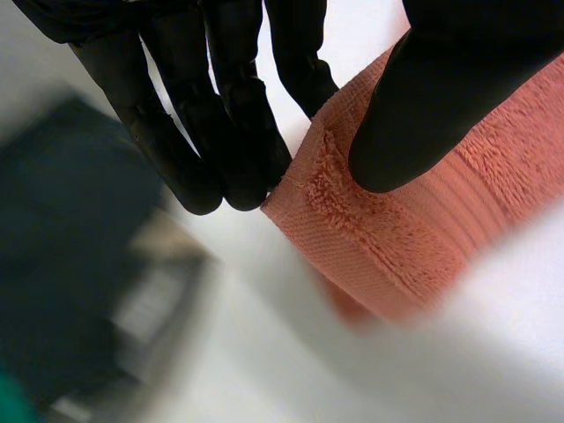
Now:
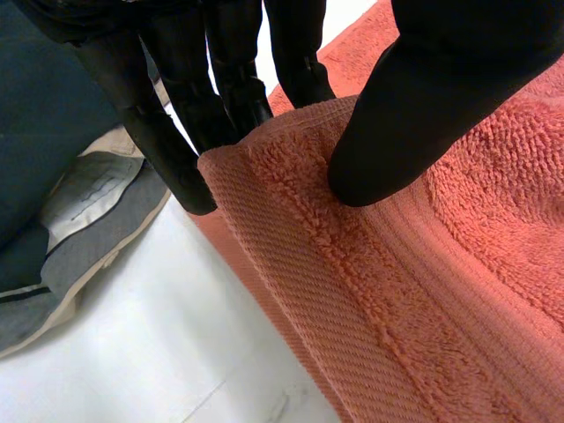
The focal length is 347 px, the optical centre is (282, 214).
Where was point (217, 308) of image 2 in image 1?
[301, 379]
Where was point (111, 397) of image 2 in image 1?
out of view
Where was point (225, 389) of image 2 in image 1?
out of view
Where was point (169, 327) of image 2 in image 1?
[265, 403]
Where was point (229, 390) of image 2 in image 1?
out of view
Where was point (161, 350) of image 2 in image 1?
out of view
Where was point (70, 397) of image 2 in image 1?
out of view
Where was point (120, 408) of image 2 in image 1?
out of view
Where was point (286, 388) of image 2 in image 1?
out of view
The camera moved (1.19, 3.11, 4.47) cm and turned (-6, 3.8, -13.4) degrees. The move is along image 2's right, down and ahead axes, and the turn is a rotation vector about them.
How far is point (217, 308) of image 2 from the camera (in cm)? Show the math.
Same point in image 1: (301, 379)
Lens distortion: small
With the camera's turn undone = (301, 379) rotated by (6, -3.8, 13.4) degrees = (245, 334)
Disparity in x = 245 - 217 = 28 px
Pixels from centre = 245 - 282 = -37 px
Depth = (focal length · move right - pixels from centre · move ahead) / disparity = (347 · 1.19 - (-37) · 4.47) / 28 = (412.93 - (-165.39)) / 28 = 578.32 / 28 = 20.7 cm
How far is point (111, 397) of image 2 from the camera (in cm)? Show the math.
Same point in image 1: out of view, so can't triangulate
Depth ≈ 19.4 cm
